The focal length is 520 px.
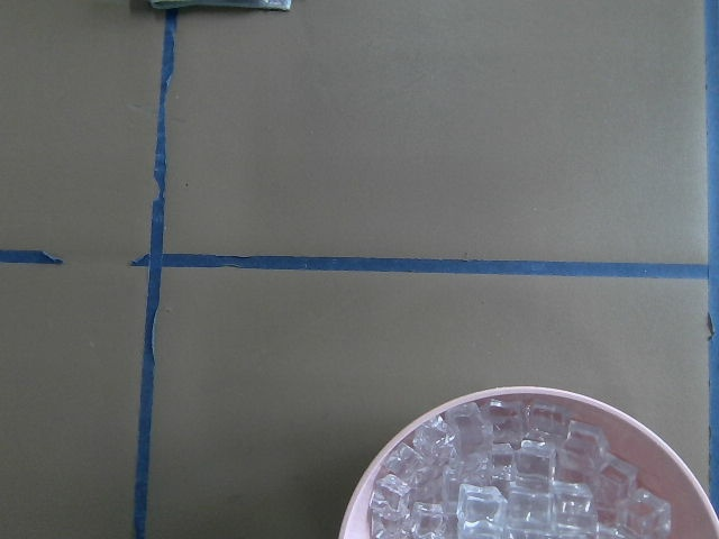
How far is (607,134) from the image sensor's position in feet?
1.23

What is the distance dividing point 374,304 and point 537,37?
23.1 cm

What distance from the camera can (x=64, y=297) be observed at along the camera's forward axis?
398mm

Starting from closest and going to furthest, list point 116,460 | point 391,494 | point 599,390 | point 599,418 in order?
1. point 599,418
2. point 391,494
3. point 599,390
4. point 116,460

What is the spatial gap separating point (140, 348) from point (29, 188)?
0.512 ft

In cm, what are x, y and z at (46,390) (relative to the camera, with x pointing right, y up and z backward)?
(-23.9, -9.3, -39.5)

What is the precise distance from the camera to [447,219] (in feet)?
1.25

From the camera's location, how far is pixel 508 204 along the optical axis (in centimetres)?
37.7

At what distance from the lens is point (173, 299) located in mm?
392

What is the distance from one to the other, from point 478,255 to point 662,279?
0.13m

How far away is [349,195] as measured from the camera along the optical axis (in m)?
0.39

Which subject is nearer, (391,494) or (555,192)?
(391,494)

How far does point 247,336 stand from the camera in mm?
386

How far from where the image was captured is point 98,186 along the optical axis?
402 mm

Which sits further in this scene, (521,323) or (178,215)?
(178,215)

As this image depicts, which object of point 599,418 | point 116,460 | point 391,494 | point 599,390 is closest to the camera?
point 599,418

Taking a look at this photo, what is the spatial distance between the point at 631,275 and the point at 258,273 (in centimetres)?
26.9

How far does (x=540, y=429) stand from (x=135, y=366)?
0.951ft

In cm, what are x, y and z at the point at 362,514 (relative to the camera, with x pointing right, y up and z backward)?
(0.1, -14.8, -31.2)

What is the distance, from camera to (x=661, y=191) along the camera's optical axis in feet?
1.21

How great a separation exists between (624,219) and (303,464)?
0.949ft

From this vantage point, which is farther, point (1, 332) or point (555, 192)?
point (1, 332)

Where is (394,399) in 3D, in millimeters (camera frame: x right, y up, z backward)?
(24, -95, -374)
